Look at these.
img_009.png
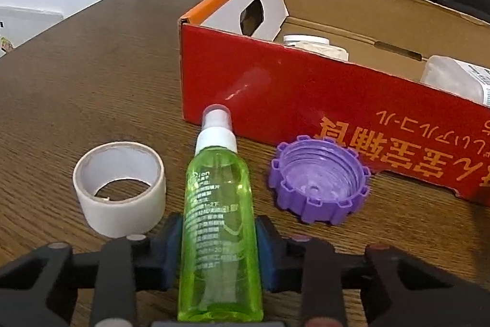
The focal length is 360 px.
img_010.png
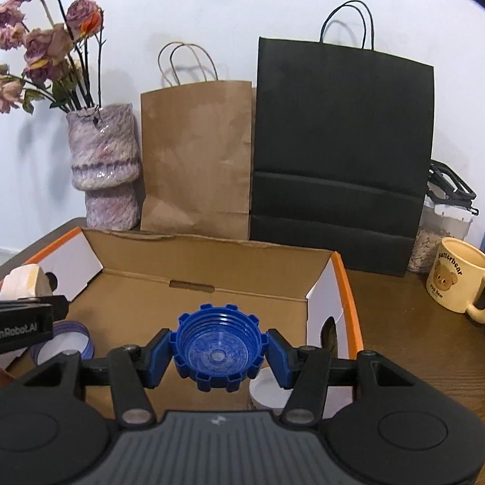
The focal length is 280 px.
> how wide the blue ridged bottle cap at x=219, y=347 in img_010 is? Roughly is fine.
about 45 millimetres
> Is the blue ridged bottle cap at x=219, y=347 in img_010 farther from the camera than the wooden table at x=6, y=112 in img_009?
no
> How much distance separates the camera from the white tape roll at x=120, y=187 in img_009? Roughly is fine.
about 189 millimetres
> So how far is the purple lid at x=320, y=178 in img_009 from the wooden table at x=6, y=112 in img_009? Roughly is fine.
about 225 millimetres
